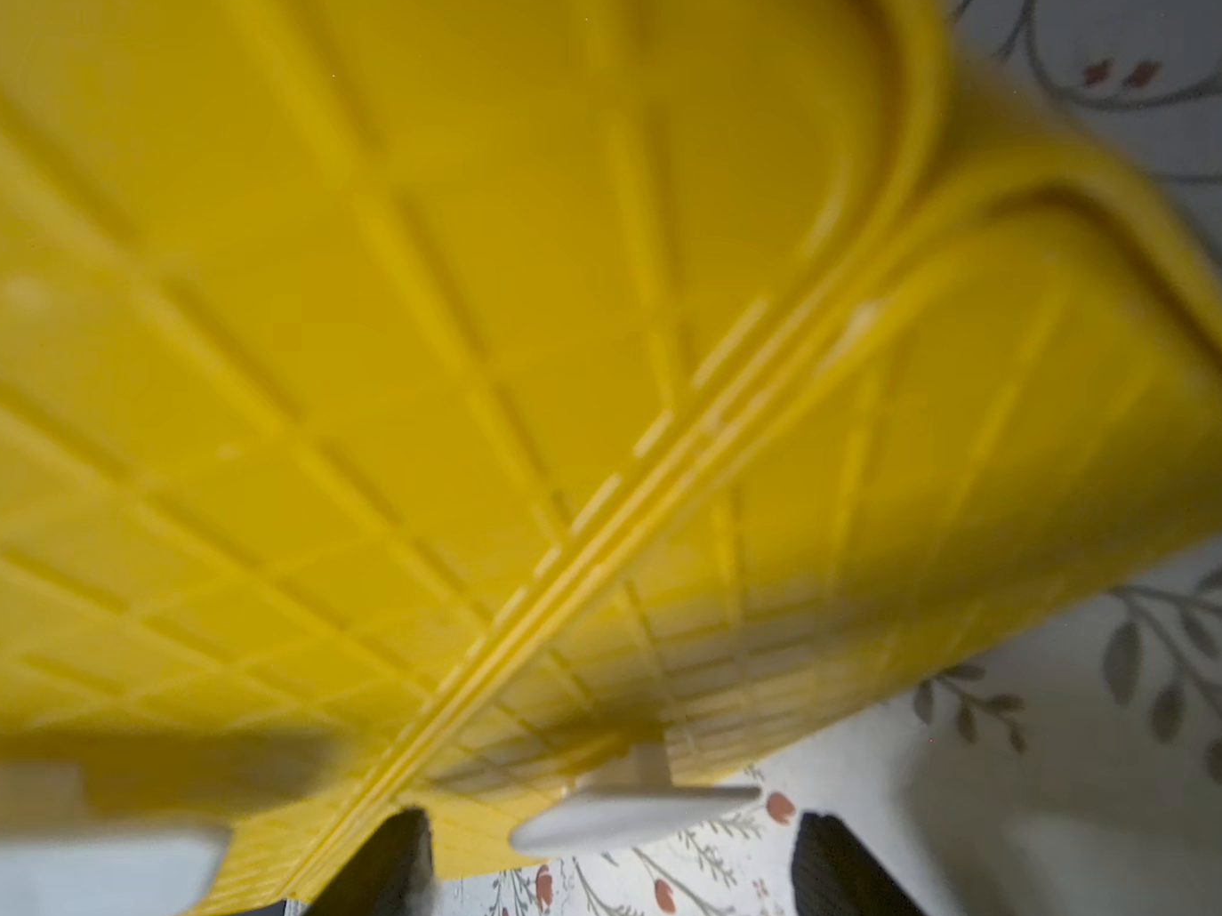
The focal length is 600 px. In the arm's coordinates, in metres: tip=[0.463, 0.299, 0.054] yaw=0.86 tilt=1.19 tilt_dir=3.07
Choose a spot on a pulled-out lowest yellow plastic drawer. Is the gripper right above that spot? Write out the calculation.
Pulled-out lowest yellow plastic drawer: at (438, 387)
Spot straight below the gripper: (620, 845)
Error right in the picture ≈ 0.055 m, ignoring height (the point only appears left of the landing spot because of the viewpoint)
Error up in the picture ≈ 0.033 m
Picture right, in the arm's axes = (cos(yaw), sin(yaw)) = (cos(0.86), sin(0.86)) = (0.652, 0.758)
Picture up, in the arm's axes = (-sin(yaw), cos(yaw)) = (-0.758, 0.652)
Move = error right × picture right + error up × picture up = 0.055 × (0.652, 0.758) + 0.033 × (-0.758, 0.652) = (0.011, 0.063) m
New position = tip + move = (0.463, 0.299) + (0.011, 0.063) = (0.474, 0.362) m
Distance to move = √(0.011² + 0.063²) = 0.064 m
Lined up (within 0.02 m)? 0.064 ≥ 0.02, so no
